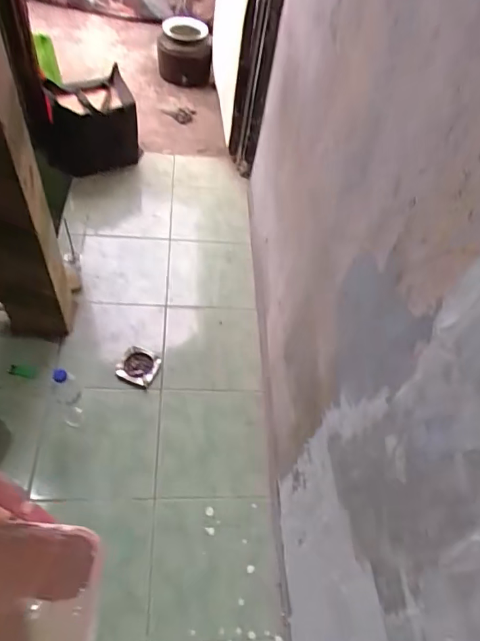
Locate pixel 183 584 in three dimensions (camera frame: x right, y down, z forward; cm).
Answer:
(-12.9, 60.4, 105.4)

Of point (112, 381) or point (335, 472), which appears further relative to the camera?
point (112, 381)

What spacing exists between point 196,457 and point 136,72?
203.0cm

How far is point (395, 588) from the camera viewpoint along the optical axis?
0.566 meters

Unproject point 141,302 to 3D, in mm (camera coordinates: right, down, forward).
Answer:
(-316, -58, 1481)

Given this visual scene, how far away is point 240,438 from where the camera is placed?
1.231 metres

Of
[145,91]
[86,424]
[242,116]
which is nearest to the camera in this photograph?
[86,424]

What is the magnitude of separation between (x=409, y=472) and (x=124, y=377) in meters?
0.911

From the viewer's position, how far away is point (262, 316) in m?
1.399

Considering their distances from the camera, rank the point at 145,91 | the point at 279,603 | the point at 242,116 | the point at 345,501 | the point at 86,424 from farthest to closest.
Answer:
1. the point at 145,91
2. the point at 242,116
3. the point at 86,424
4. the point at 279,603
5. the point at 345,501

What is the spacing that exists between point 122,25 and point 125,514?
242.4 cm

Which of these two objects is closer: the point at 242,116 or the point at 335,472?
the point at 335,472

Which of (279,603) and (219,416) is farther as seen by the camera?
(219,416)

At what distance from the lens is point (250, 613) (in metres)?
1.028

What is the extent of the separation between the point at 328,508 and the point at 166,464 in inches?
20.01

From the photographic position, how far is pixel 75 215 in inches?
64.76

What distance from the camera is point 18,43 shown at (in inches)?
54.39

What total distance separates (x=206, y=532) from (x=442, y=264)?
89.4 centimetres

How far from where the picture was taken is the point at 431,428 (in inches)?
20.01

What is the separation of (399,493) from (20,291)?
3.453ft

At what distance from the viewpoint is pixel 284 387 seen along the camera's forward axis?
1.208 m

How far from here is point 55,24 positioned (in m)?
2.248

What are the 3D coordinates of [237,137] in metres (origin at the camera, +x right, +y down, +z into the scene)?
(-0.009, -0.749, 1.886)
